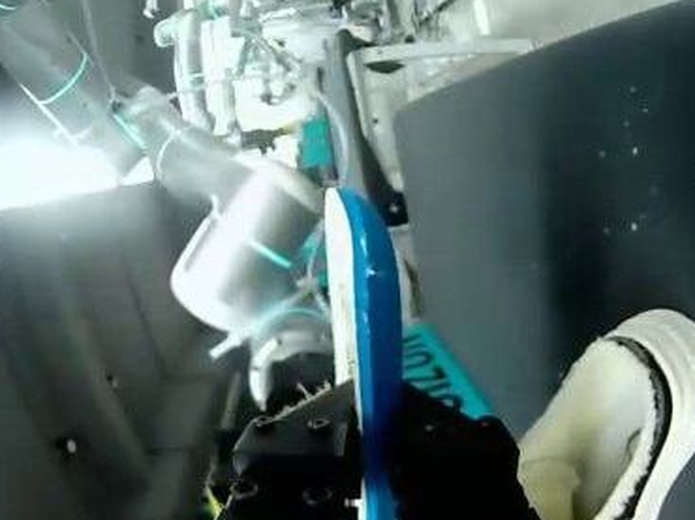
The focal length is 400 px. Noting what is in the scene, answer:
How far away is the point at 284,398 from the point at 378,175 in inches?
43.10

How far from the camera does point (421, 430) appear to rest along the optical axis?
85mm

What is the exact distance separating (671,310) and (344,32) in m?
1.270

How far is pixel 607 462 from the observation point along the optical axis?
0.649ft

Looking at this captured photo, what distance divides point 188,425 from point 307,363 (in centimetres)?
396.1

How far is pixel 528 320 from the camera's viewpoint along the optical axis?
0.332 m

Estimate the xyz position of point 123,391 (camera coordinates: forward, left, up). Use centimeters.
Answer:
(304.8, 204.1, -119.9)

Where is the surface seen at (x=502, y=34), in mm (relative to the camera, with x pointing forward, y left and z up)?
(1372, -635, 938)

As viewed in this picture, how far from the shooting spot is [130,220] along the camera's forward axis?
3.511 meters

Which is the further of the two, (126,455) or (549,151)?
(126,455)

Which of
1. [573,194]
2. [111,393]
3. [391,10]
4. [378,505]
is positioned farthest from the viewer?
[111,393]

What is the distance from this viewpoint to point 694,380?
0.400ft

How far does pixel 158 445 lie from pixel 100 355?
43.16 inches

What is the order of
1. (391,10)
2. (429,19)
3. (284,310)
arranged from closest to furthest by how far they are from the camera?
1. (284,310)
2. (429,19)
3. (391,10)

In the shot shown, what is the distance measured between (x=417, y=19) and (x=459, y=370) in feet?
7.556

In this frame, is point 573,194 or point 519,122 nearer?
point 573,194

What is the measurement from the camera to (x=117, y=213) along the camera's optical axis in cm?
329.0

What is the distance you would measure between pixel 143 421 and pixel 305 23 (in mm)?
4334

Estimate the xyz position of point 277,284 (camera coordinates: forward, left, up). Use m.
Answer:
(0.378, 0.068, -0.024)

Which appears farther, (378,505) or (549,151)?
(549,151)

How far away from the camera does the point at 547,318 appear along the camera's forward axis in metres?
0.298

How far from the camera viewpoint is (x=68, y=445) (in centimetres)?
218.1

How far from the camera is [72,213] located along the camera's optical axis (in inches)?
103.52
